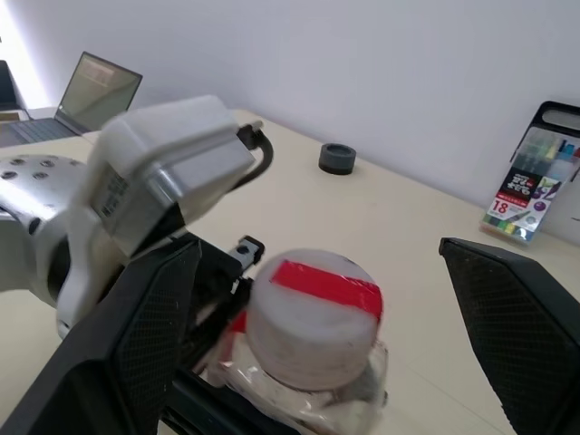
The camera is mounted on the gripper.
[request] How far back from the lens is the point at (x=194, y=242)? In mm, please. Format: JSON
[reply] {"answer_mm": 91}
[request] i need the depth for the point at (x=373, y=159)
In mm, please. Format: JSON
[reply] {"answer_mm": 698}
[request] Now determine: the point at (x=117, y=386) or the point at (x=534, y=111), which is farther from the camera? Format: JSON
[reply] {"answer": "point at (x=534, y=111)"}
